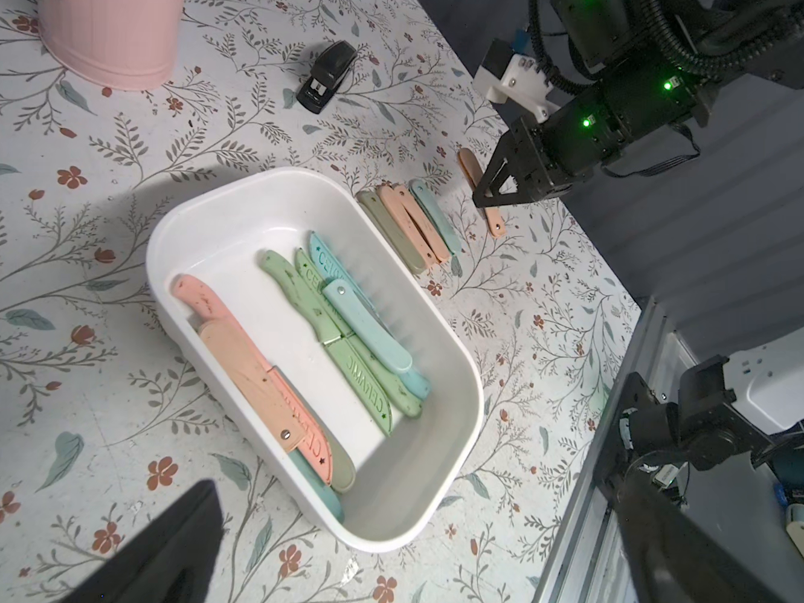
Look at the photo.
**Let me know if the storage box at (263, 212) or the beige fruit knife handle at (388, 197) is nearer to the fingertips.
Options: the storage box | the beige fruit knife handle**
the storage box

**What forward advance puts the fingertips level with the mint fruit knife at (304, 300)?
Options: 224 mm | 115 mm**
224 mm

**Looking at the gripper, is the mint fruit knife at (304, 300) off to its left or its right?
Options: right | left**
left

